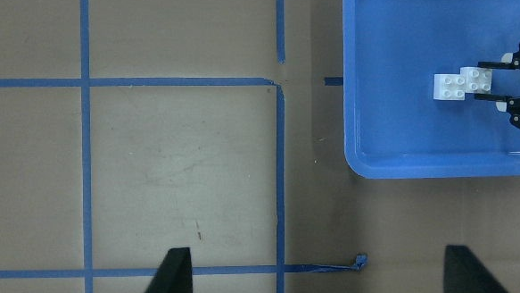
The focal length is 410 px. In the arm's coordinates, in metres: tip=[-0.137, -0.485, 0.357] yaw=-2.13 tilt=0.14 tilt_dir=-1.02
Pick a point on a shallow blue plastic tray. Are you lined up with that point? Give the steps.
Shallow blue plastic tray: at (423, 18)
Spot straight below the gripper: (282, 150)
Offset right in the image ≈ 0.182 m
Offset up in the image ≈ 0.165 m
Image right, in the arm's axes = (cos(yaw), sin(yaw)) = (cos(-2.13), sin(-2.13)) = (-0.531, -0.848)
Image up, in the arm's axes = (-sin(yaw), cos(yaw)) = (0.848, -0.531)
Move = offset right * image right + offset up * image up = 0.182 * (-0.531, -0.848) + 0.165 * (0.848, -0.531) = (0.043, -0.242) m
New position = tip + move = (-0.137, -0.485) + (0.043, -0.242) = (-0.094, -0.727) m
Length of the move = sqrt(0.043^2 + (-0.242)^2) = 0.246 m
Lined up (within 0.02 m)? 0.246 >= 0.02, so no
